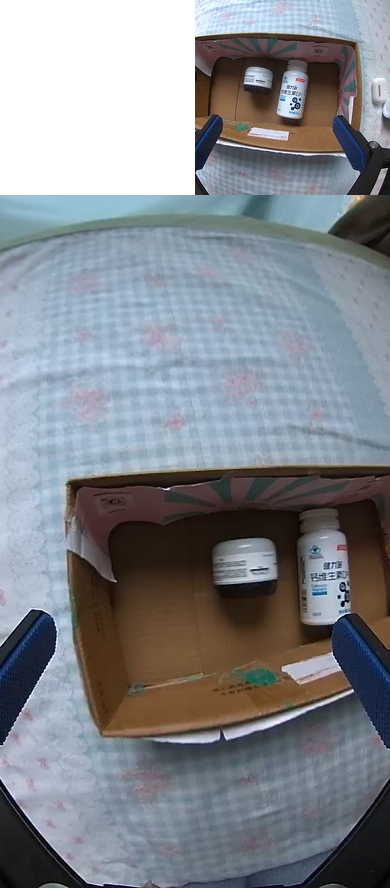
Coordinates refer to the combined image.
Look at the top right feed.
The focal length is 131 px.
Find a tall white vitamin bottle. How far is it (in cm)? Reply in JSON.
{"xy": [293, 95], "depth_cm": 22.1}
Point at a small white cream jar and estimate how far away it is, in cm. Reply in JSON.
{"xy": [258, 79], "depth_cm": 23.3}
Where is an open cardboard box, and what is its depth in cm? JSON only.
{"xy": [321, 141], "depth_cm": 17.5}
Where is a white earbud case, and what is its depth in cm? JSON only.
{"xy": [379, 90], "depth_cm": 22.2}
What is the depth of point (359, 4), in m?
0.269
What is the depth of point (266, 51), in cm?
24.5
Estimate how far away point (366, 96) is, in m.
0.240
